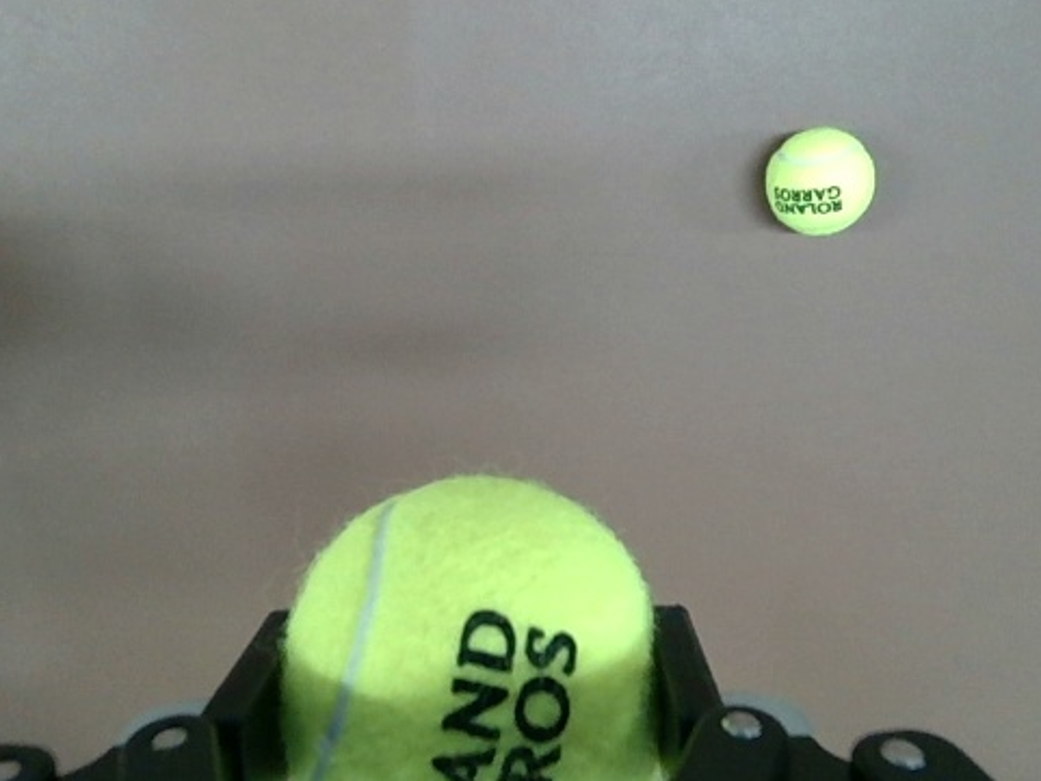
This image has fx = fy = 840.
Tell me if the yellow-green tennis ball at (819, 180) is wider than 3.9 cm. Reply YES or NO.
YES
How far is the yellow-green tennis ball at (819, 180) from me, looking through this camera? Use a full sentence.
In camera coordinates, the yellow-green tennis ball at (819, 180) has a depth of 52.1 cm.
